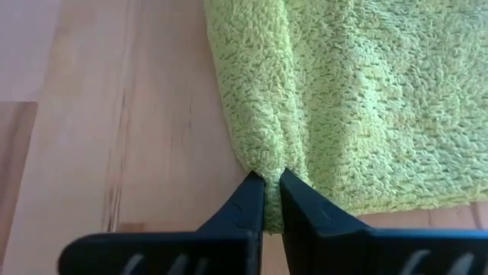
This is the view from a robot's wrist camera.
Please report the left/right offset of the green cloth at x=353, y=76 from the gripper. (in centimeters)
Maybe 4.2 centimeters to the right.
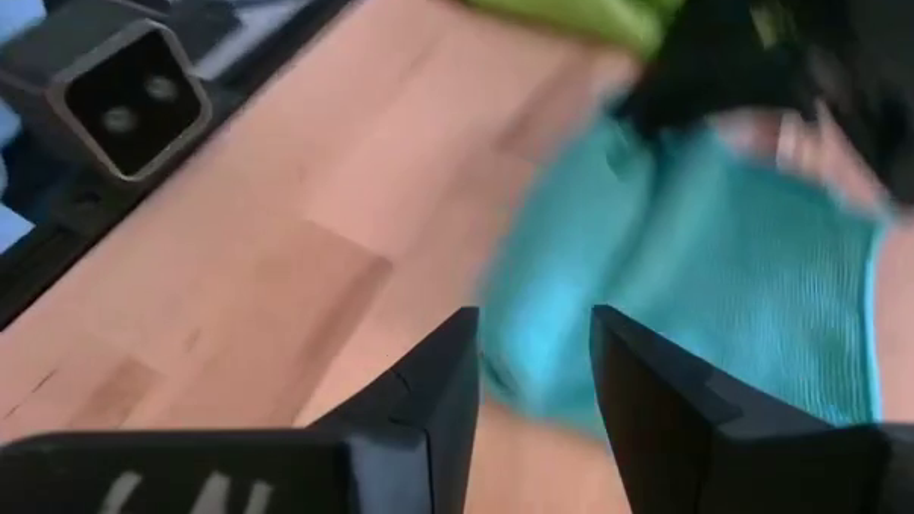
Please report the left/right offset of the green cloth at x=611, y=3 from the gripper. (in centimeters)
Maybe 5.1 centimeters to the right.
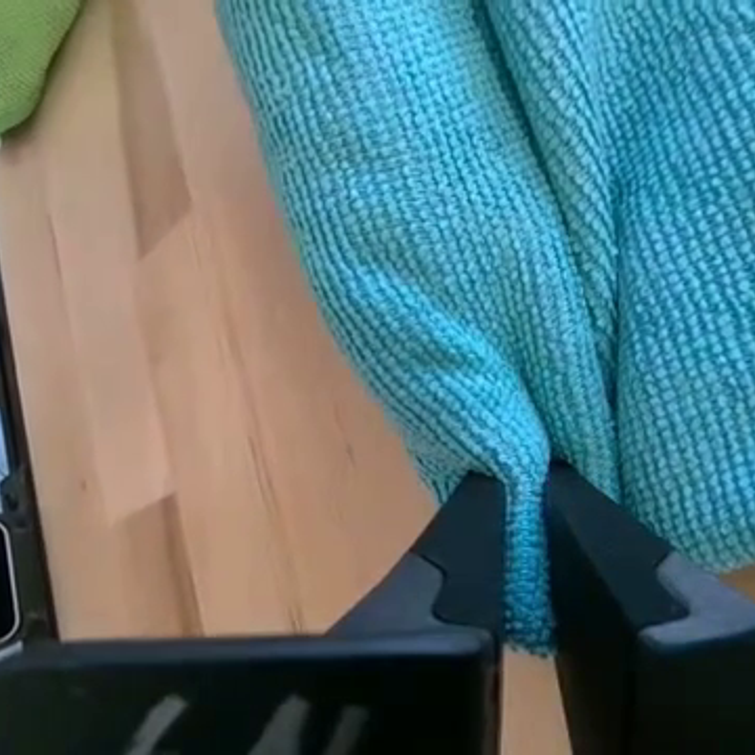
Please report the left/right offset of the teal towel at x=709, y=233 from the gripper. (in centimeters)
Maybe 2.6 centimeters to the right.
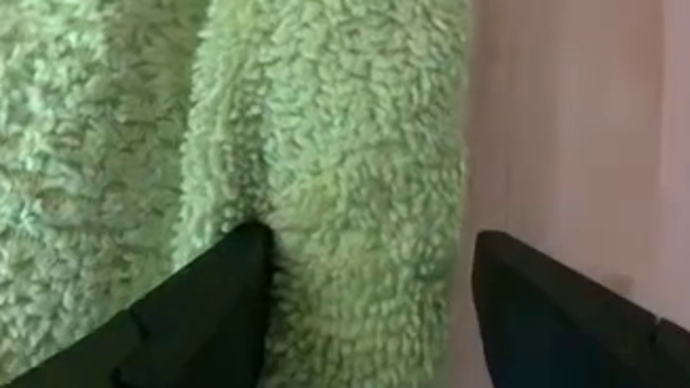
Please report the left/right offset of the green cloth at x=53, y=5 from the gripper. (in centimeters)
Maybe 5.1 centimeters to the left.
